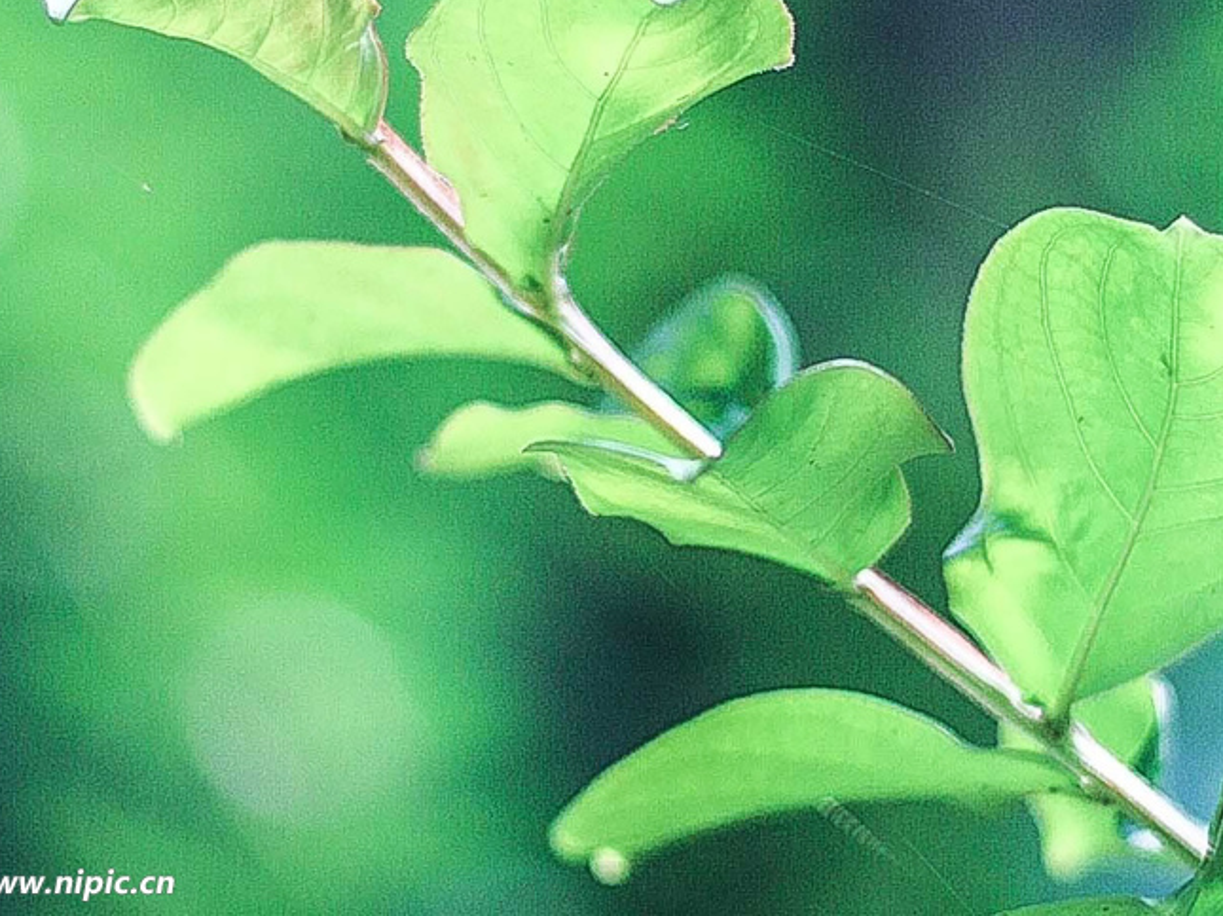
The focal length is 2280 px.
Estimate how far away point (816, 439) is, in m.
0.152
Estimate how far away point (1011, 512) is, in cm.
16.0
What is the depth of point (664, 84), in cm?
15.4
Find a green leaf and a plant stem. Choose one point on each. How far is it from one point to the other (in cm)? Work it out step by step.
Green leaf: at (782, 770), depth: about 16.4 cm
Plant stem: at (869, 583), depth: about 16.1 cm
Difference in the image plane: about 1.5 cm
Depth difference = 16.4 - 16.1 = 0.3 cm
Distance = sqrt(difference in the image plane^2 + depth difference^2) = sqrt(1.5^2 + 0.3^2) = 1.5 cm
